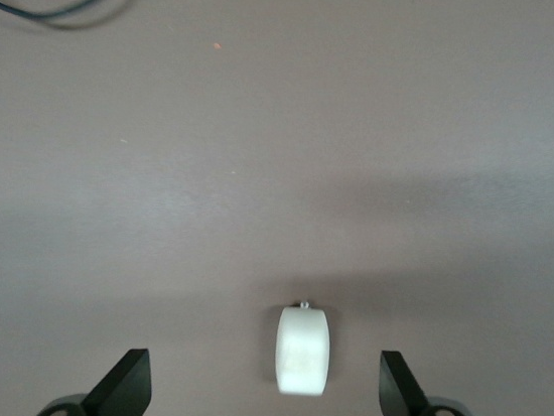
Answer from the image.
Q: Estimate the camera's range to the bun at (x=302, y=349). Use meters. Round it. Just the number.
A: 0.27
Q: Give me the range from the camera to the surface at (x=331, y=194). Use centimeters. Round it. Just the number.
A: 30
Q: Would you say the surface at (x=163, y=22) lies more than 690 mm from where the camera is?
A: no
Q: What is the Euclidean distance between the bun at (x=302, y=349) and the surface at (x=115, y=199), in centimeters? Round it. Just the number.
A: 18
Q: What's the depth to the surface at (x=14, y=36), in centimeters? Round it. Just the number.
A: 31
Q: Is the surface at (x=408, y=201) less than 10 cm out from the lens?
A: no
